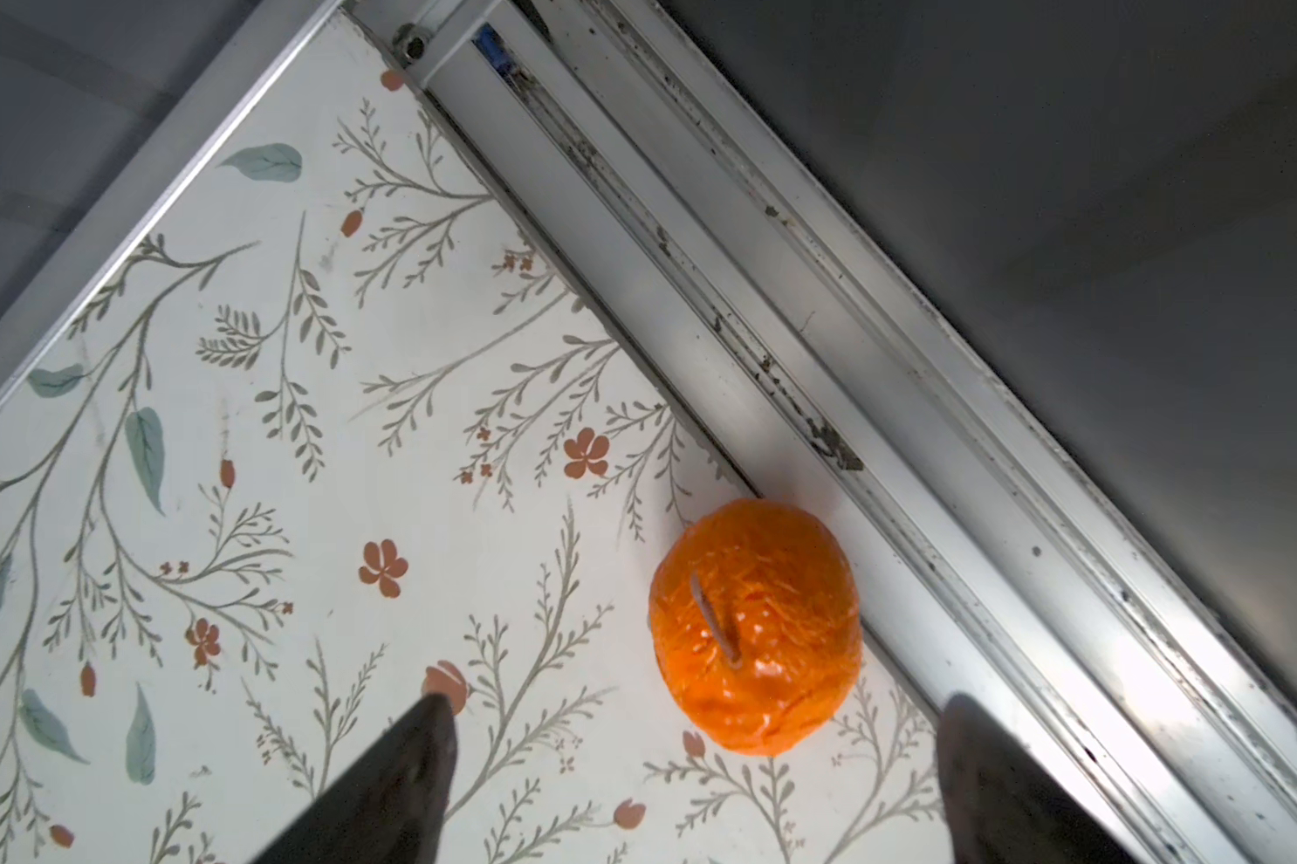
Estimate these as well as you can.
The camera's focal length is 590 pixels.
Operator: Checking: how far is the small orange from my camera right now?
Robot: Close to 4.9 in.
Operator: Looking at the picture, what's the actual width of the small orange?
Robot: I'd put it at 1.9 in.
